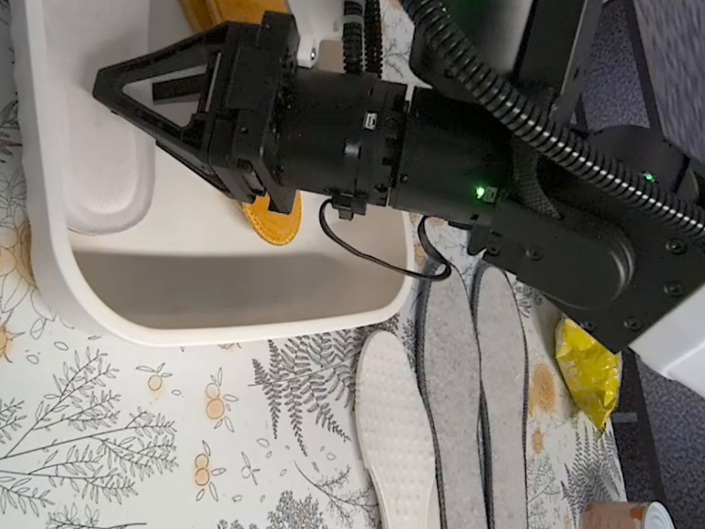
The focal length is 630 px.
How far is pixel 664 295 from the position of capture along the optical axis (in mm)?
248

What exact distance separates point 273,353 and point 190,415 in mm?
74

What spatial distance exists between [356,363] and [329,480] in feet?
0.28

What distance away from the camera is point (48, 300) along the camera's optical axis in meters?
0.29

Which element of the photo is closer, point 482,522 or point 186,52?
point 186,52

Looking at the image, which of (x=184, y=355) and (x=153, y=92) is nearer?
(x=153, y=92)

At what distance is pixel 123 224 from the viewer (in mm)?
327

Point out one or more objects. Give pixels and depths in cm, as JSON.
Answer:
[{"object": "white insole", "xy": [95, 10], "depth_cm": 32.8}]

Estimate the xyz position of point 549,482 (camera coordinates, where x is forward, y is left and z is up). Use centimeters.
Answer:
(64.0, -18.6, -19.7)

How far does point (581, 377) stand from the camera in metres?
0.67

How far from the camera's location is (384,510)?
1.501 feet

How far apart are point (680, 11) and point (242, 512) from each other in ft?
2.46

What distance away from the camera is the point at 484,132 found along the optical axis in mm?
267

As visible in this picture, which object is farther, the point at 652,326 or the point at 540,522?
the point at 540,522

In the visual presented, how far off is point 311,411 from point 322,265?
95 mm

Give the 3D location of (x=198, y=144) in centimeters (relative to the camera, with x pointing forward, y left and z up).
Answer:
(27.2, 6.9, 4.9)

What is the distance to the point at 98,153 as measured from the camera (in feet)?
1.04

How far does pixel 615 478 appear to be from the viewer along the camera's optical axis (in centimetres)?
73.9
